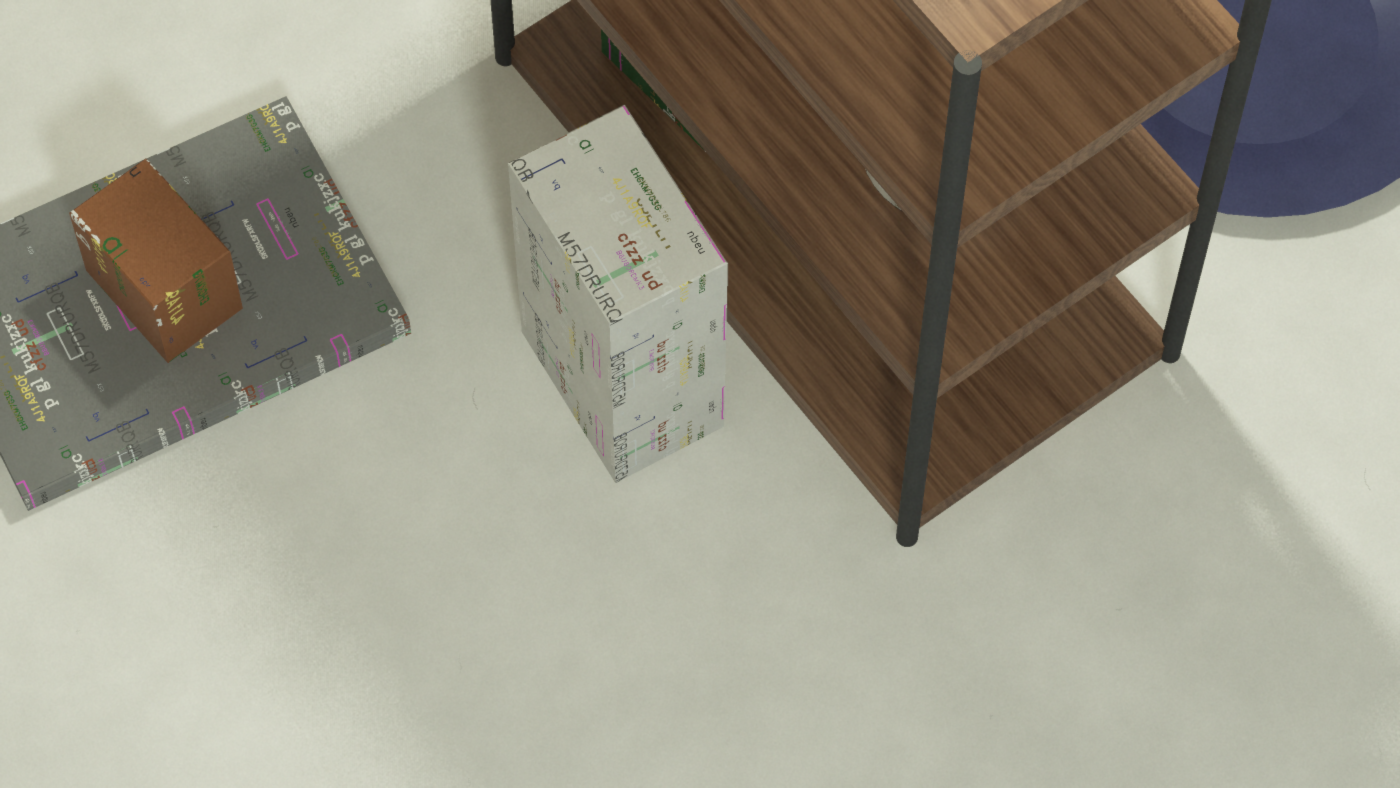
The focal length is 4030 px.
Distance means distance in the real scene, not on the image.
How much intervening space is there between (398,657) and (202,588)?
4.10 inches

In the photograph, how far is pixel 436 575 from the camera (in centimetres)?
198.4

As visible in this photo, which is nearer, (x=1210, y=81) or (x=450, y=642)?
(x=450, y=642)

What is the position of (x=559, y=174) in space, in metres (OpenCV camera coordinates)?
(-0.065, -0.102, 1.875)

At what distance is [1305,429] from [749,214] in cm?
30.1

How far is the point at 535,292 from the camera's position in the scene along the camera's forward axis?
1962 millimetres

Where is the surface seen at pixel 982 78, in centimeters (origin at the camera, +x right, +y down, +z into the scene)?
(12.2, -13.6, 174.1)

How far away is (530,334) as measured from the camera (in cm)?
202.3

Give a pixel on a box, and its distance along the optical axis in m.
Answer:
(156,260), 1.967 m

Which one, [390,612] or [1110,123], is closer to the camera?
[1110,123]

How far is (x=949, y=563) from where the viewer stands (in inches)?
78.28

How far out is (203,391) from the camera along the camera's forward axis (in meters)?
2.008

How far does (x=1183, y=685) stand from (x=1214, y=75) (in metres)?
0.340

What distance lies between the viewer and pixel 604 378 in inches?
75.20

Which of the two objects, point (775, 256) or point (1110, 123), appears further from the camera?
point (775, 256)

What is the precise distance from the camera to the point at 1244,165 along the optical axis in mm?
2073

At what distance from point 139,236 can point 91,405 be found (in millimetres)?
93

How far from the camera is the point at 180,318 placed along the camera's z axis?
1.986m
